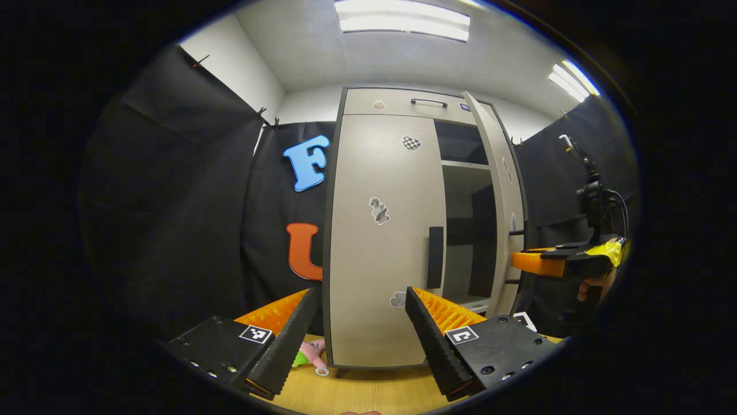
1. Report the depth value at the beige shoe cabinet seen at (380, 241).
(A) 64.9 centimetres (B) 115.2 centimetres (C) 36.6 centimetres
C
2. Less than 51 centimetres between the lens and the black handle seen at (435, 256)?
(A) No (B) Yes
B
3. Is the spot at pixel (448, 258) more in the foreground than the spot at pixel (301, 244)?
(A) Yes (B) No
A
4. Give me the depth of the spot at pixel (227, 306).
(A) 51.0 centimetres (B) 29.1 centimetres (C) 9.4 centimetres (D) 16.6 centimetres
A
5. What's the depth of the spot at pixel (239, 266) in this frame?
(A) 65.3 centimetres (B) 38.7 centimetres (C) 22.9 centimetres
A
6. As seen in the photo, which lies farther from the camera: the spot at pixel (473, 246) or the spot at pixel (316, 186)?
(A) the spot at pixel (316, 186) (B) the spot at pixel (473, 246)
A
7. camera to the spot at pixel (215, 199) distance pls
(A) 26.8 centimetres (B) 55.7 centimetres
B
